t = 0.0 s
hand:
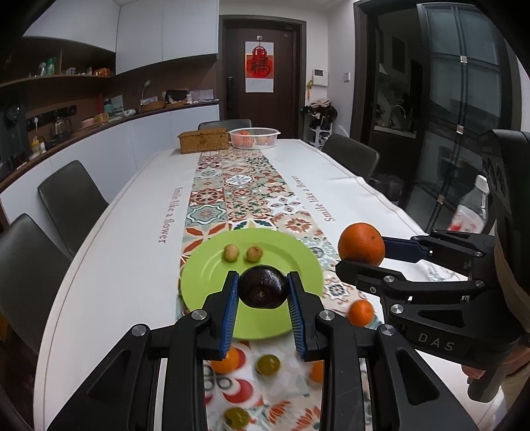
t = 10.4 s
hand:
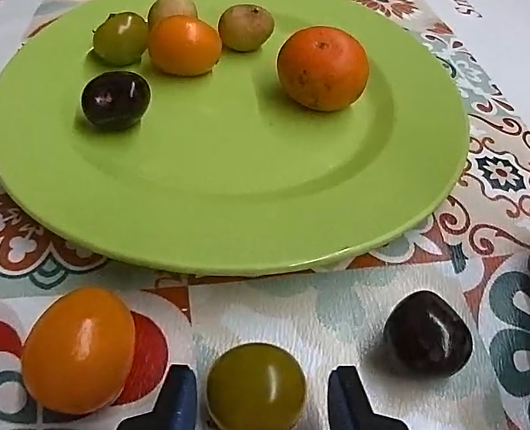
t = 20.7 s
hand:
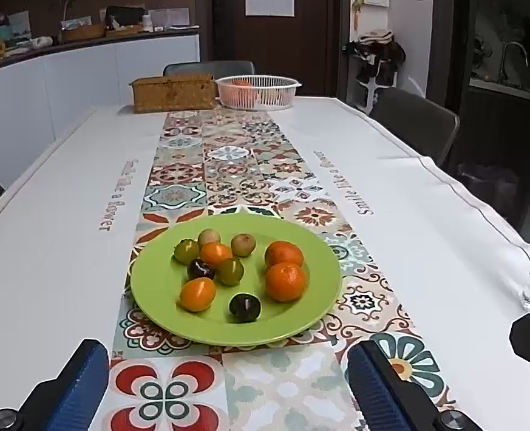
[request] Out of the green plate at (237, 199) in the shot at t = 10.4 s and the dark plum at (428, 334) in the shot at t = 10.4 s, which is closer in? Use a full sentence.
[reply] Of the green plate at (237, 199) in the shot at t = 10.4 s and the dark plum at (428, 334) in the shot at t = 10.4 s, the lower depth value goes to the dark plum.
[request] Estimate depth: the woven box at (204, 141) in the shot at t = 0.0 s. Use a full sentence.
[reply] The distance from the camera to the woven box at (204, 141) in the shot at t = 0.0 s is 92.4 cm.
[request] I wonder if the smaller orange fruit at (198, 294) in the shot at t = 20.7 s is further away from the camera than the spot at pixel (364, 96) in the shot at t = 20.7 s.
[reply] no
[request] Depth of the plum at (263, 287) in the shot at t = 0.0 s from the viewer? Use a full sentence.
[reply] In camera coordinates, the plum at (263, 287) in the shot at t = 0.0 s has a depth of 10.4 cm.
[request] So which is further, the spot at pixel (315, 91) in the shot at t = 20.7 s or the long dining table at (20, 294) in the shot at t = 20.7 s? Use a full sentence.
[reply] Comparing how far the spot at pixel (315, 91) in the shot at t = 20.7 s and the long dining table at (20, 294) in the shot at t = 20.7 s are from the camera, the farther is the spot at pixel (315, 91) in the shot at t = 20.7 s.
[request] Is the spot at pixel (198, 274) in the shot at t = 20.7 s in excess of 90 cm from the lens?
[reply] no
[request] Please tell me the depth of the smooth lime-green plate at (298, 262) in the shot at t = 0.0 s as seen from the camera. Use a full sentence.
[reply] The photo places the smooth lime-green plate at (298, 262) in the shot at t = 0.0 s at a depth of 33.0 cm.
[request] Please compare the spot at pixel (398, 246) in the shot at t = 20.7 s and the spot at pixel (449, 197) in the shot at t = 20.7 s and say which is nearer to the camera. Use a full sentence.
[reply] Of the spot at pixel (398, 246) in the shot at t = 20.7 s and the spot at pixel (449, 197) in the shot at t = 20.7 s, the one in front from the camera's view is the spot at pixel (398, 246) in the shot at t = 20.7 s.
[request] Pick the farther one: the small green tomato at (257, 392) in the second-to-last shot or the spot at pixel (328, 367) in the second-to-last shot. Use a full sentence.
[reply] From the camera's viewpoint, the farther of the small green tomato at (257, 392) in the second-to-last shot and the spot at pixel (328, 367) in the second-to-last shot is the spot at pixel (328, 367) in the second-to-last shot.
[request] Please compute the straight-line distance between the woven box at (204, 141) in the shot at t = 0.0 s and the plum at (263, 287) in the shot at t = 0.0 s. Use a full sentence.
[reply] The plum at (263, 287) in the shot at t = 0.0 s lies at a distance from the woven box at (204, 141) in the shot at t = 0.0 s of about 97.9 cm.
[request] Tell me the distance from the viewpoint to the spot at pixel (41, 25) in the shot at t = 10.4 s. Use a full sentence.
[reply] Along the camera's viewing axis, the spot at pixel (41, 25) in the shot at t = 10.4 s is 26.5 cm out.
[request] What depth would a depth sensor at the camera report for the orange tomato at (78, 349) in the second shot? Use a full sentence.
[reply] Judging by eye, the orange tomato at (78, 349) in the second shot is 11.1 cm from the camera.
